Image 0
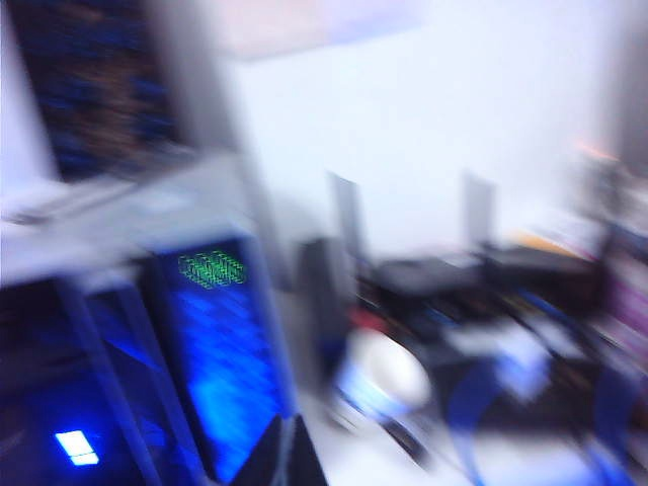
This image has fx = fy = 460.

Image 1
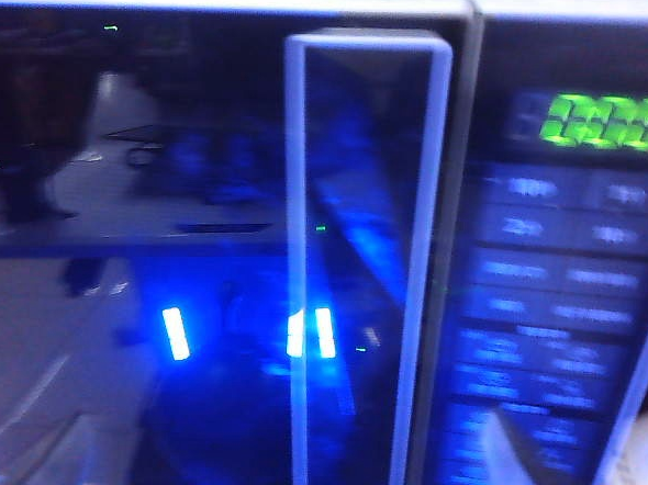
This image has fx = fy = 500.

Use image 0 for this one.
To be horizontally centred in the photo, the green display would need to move right.
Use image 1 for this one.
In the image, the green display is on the right.
